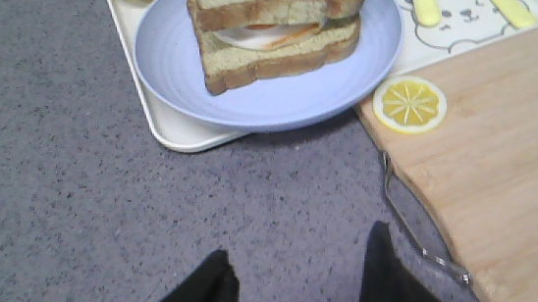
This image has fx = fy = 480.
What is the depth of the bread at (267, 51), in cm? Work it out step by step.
True span ≈ 12.0 cm
Edges: (198, 45), (341, 59)
Span in pixels = √((341 − 198)² + (59 − 45)²) = 144 px
Depth = focal length × true span / span in pixels = 480 × 12.0 / 144 = 40.0 cm
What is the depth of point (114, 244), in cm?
34.1
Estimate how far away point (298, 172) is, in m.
0.37
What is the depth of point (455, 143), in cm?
35.9
